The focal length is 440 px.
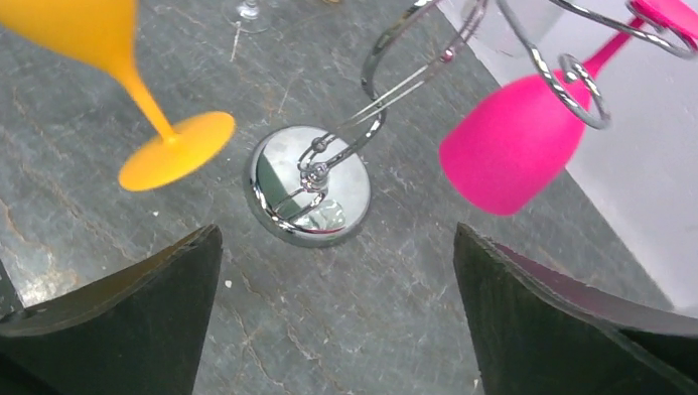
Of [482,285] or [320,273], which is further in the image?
[320,273]

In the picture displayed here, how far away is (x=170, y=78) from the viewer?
0.484 meters

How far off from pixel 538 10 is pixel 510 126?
0.452m

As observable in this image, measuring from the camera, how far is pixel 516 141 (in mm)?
296

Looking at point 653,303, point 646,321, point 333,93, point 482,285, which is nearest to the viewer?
point 646,321

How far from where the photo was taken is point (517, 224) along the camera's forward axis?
0.608 metres

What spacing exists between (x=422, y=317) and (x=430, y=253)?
79mm

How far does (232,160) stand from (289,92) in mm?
128

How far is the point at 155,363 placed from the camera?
0.318 feet

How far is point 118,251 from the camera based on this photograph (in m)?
0.391

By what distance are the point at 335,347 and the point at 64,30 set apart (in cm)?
35.4

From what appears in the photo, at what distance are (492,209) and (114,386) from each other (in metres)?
0.294

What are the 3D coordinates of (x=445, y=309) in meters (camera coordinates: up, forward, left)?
(-0.128, 0.505, -0.111)

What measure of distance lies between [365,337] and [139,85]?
0.330 meters

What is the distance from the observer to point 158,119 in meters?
0.241

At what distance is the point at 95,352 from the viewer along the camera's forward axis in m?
0.073

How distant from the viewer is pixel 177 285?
109mm

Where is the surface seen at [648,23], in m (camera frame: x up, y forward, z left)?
(0.093, 0.230, -0.160)

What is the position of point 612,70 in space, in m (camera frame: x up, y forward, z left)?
(0.181, 0.613, -0.374)

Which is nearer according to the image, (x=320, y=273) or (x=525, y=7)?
(x=320, y=273)

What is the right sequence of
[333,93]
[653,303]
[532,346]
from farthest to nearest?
[653,303] > [333,93] > [532,346]

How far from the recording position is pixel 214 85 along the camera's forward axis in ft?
1.650

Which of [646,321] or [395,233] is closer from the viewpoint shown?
[646,321]
